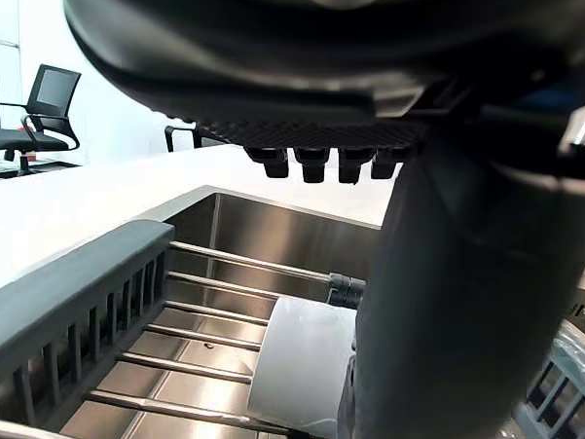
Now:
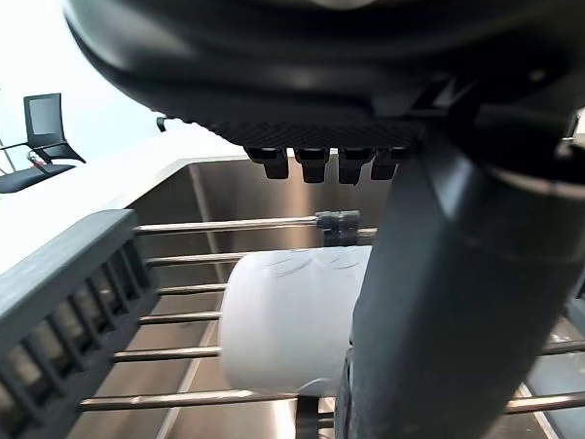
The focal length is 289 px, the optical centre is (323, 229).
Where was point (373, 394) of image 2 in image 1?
on the gripper
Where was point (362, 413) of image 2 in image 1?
on the gripper
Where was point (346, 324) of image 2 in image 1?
hidden
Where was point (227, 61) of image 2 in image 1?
on the gripper
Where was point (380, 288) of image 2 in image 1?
on the gripper
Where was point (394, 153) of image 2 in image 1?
on the gripper
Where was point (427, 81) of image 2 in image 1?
on the gripper
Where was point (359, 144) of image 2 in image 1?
on the gripper
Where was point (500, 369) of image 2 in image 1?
on the gripper
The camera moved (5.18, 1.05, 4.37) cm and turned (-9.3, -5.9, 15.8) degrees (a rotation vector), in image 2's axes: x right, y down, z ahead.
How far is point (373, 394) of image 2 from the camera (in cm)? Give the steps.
Match in image 1: it moves with the camera, so can't triangulate
Depth ≈ 6.8 cm
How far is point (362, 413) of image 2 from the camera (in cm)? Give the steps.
Match in image 1: it moves with the camera, so can't triangulate
Depth ≈ 7.4 cm
